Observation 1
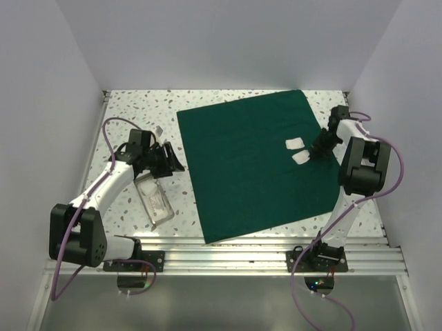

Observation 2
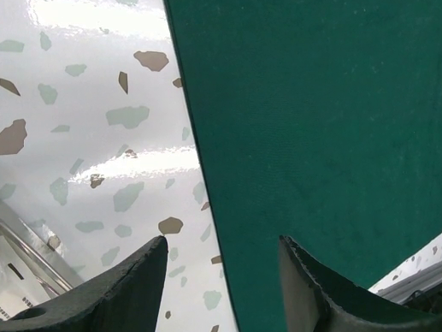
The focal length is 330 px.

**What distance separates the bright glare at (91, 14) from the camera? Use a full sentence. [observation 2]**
Measured from the camera, the bright glare at (91, 14) is 18.5 cm away.

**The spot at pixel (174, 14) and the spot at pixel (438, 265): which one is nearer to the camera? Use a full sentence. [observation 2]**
Of the spot at pixel (174, 14) and the spot at pixel (438, 265), the camera is closer to the spot at pixel (174, 14).

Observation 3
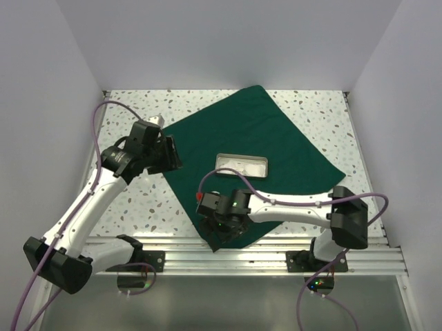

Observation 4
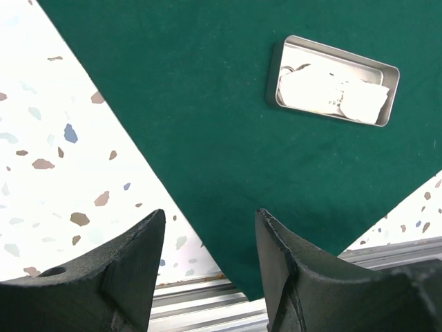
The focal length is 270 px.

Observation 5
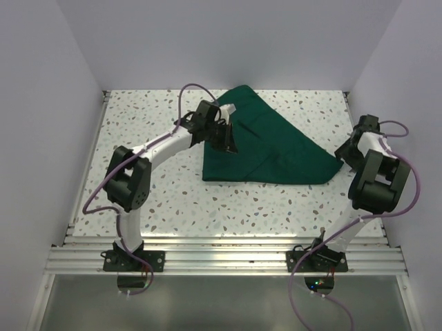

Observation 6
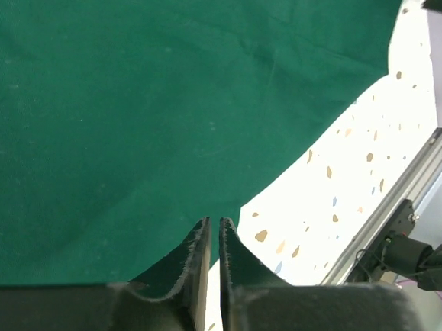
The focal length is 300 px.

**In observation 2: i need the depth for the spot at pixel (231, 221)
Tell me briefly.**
The depth of the spot at pixel (231, 221) is 26.9 cm.

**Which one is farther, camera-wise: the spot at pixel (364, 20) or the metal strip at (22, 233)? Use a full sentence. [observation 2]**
Between the spot at pixel (364, 20) and the metal strip at (22, 233), the object deeper in the scene is the spot at pixel (364, 20).

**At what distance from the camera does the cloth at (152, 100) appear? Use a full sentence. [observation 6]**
In camera coordinates, the cloth at (152, 100) has a depth of 23.0 cm.

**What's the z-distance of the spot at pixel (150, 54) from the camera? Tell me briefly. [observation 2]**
The spot at pixel (150, 54) sits 20.5 cm from the camera.

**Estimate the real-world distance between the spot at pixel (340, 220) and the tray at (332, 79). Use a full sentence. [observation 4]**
The real-world distance between the spot at pixel (340, 220) and the tray at (332, 79) is approximately 22.8 cm.

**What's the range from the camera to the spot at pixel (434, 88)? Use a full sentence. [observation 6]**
The camera is separated from the spot at pixel (434, 88) by 54.3 cm.

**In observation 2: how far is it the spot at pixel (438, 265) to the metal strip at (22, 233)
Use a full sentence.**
Measured point to point, the spot at pixel (438, 265) and the metal strip at (22, 233) are 58.5 cm apart.

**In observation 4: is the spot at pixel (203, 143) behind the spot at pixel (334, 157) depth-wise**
no

